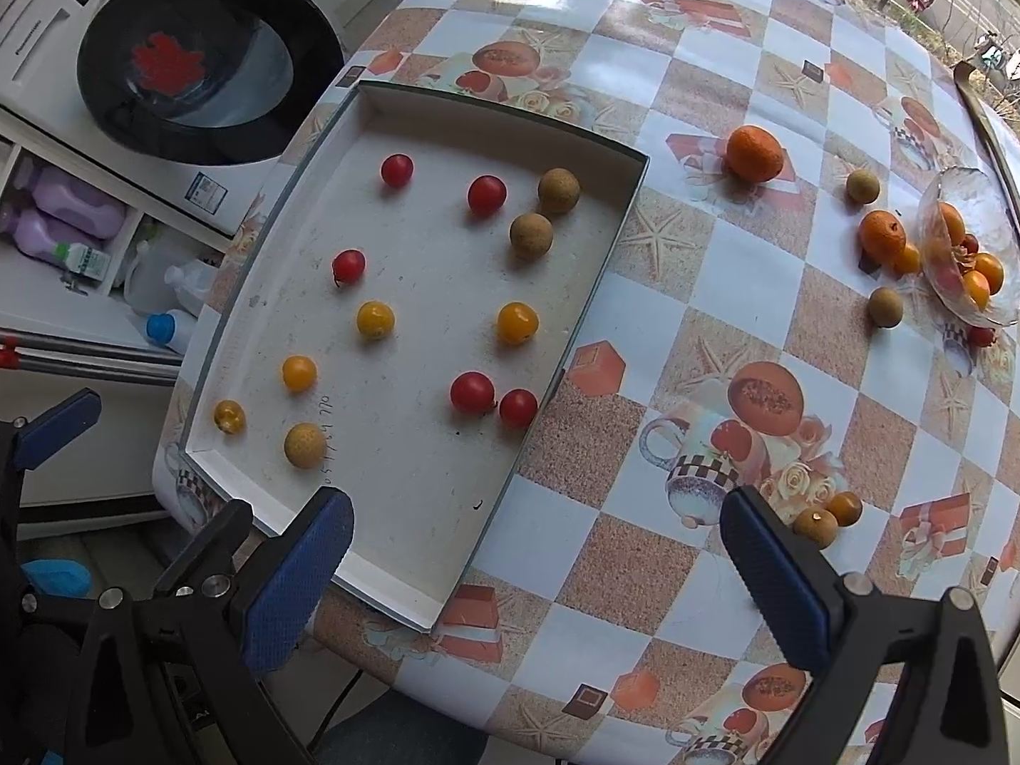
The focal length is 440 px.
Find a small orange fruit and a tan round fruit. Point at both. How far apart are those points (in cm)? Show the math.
Small orange fruit: at (753, 154), depth ≈ 22.0 cm
Tan round fruit: at (532, 234), depth ≈ 22.9 cm
Difference across the image ≈ 14.7 cm
Depth difference = 22.9 − 22.0 = 0.9 cm
Straight-line distance = √(difference across the image² + depth difference²) = √(14.7² + 0.9²) = 14.7 cm
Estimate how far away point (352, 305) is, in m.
0.25
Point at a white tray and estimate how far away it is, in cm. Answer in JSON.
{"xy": [425, 476], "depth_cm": 23.9}
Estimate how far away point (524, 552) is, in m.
0.23
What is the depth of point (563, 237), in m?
0.25
